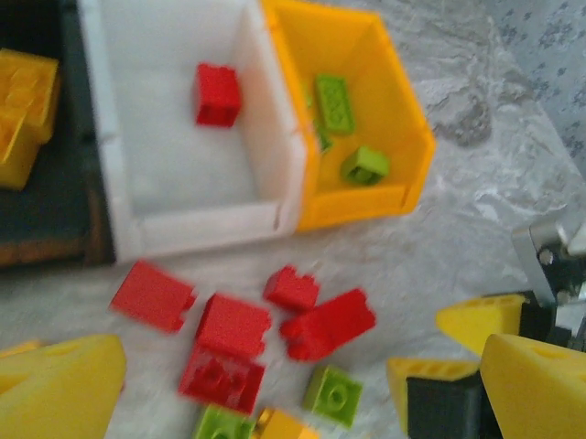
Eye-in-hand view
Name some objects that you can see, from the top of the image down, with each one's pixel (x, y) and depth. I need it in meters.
1. yellow plastic bin: [310, 40]; 0.322 m
2. yellow toy brick: [29, 84]; 0.227 m
3. red toy brick: [216, 93]; 0.282 m
4. green toy brick: [332, 96]; 0.358 m
5. yellow toy brick: [18, 146]; 0.209 m
6. green toy brick: [365, 166]; 0.313 m
7. white plastic bin: [174, 185]; 0.275 m
8. red toy brick: [289, 291]; 0.250 m
9. red toy brick: [147, 294]; 0.215 m
10. yellow toy brick: [471, 322]; 0.258 m
11. red toy brick: [230, 326]; 0.227 m
12. red toy brick: [313, 335]; 0.246 m
13. yellow toy brick: [398, 369]; 0.205 m
14. red toy brick: [209, 376]; 0.223 m
15. green toy brick: [330, 393]; 0.247 m

